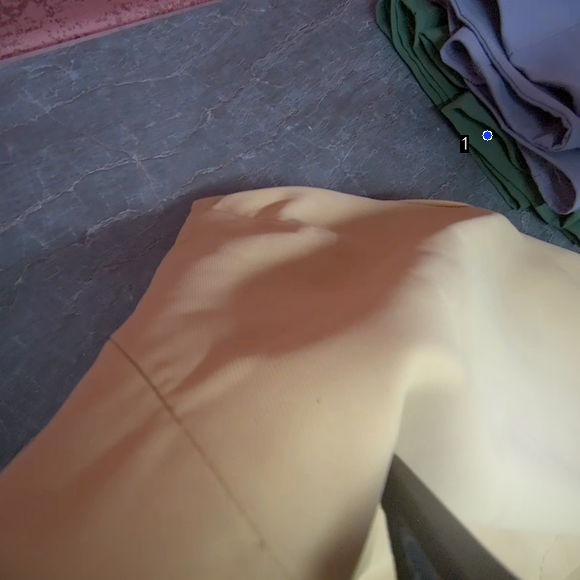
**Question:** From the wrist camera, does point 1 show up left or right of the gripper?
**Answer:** Right

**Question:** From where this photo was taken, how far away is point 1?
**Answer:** 25.8 cm

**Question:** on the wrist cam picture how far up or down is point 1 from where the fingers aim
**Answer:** Up by 7.2 cm

